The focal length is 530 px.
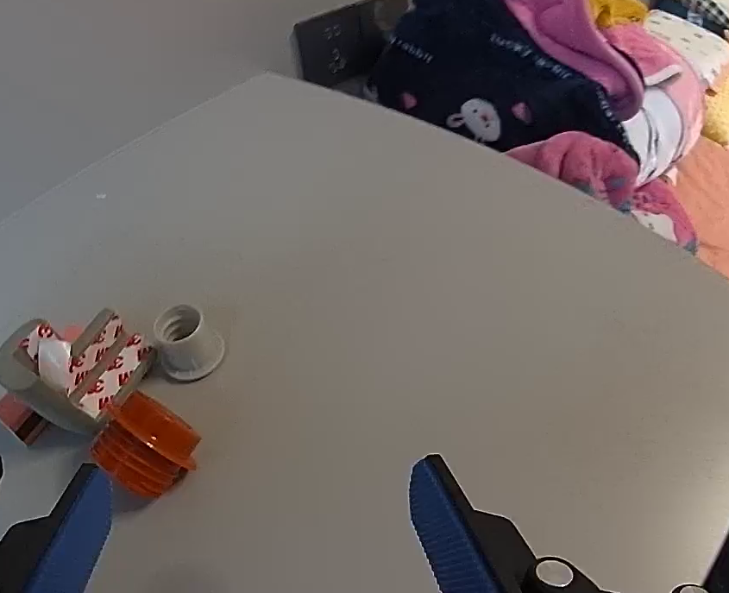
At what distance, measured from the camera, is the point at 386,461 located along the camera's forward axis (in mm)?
211

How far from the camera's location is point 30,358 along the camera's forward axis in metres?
0.185

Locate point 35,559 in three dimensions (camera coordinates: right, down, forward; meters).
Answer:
(-0.054, 0.045, 0.069)

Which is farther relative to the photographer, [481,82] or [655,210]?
[655,210]

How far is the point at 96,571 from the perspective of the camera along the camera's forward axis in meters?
0.175

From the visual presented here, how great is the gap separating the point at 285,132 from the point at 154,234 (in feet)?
0.457

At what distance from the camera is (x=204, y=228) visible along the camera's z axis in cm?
32.3

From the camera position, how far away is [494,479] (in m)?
0.202

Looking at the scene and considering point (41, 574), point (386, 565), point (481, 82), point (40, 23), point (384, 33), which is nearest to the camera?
point (41, 574)

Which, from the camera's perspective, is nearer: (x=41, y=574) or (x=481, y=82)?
(x=41, y=574)

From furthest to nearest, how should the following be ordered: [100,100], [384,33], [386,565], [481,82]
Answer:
1. [384,33]
2. [481,82]
3. [100,100]
4. [386,565]

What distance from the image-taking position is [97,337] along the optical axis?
0.733ft

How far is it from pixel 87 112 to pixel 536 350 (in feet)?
1.245

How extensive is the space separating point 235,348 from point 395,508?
0.371ft

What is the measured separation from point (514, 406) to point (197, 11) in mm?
408

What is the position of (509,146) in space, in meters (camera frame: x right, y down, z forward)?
(0.139, -0.140, 0.471)

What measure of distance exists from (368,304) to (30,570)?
0.216 m

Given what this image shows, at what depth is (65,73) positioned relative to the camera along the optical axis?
0.346 m

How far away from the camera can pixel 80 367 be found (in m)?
0.216

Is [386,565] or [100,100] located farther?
[100,100]

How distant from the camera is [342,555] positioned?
183 millimetres

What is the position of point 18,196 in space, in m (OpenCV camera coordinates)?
(-0.279, -0.089, 0.362)

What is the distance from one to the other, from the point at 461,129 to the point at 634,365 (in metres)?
0.316
